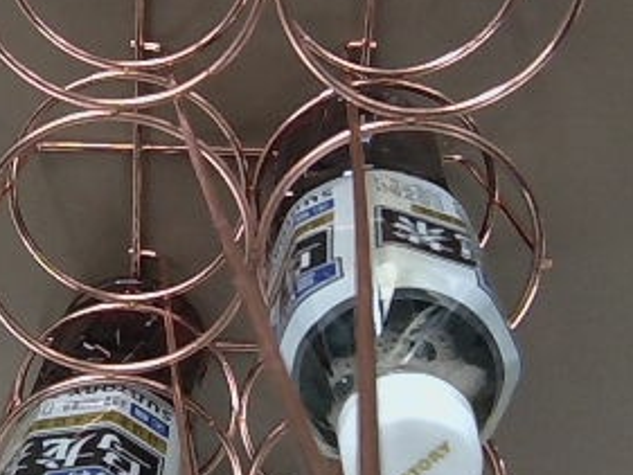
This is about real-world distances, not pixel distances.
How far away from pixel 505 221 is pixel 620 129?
58 mm

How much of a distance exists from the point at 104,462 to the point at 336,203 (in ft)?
0.349

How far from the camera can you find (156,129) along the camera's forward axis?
423 millimetres

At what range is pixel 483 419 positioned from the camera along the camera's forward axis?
0.283 meters

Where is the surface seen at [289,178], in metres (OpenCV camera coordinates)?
(-0.009, -0.020, 0.355)

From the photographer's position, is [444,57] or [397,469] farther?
[444,57]

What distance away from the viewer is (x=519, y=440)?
1.608ft

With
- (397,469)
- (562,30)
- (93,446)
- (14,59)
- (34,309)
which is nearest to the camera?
(397,469)

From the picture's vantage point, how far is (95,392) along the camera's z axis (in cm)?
35.2

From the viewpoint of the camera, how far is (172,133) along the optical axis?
414 mm

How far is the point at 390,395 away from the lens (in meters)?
0.259

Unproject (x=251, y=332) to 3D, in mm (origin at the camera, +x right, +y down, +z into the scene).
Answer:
(-28, 41, 457)

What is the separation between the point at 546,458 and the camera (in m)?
0.495

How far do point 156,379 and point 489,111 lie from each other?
0.171m

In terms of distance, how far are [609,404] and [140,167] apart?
0.767ft

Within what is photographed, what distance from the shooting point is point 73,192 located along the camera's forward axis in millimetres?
429

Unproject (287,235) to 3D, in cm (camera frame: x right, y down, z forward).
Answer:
(-1.0, -0.1, 34.0)

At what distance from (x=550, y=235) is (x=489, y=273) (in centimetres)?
2.9

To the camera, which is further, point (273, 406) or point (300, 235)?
point (273, 406)

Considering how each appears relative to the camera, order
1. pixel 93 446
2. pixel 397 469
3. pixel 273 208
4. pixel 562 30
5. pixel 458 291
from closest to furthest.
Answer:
1. pixel 397 469
2. pixel 458 291
3. pixel 93 446
4. pixel 273 208
5. pixel 562 30

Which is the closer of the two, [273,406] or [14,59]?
[14,59]

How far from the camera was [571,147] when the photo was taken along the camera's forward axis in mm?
443

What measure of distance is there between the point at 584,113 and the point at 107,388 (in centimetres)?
22.1
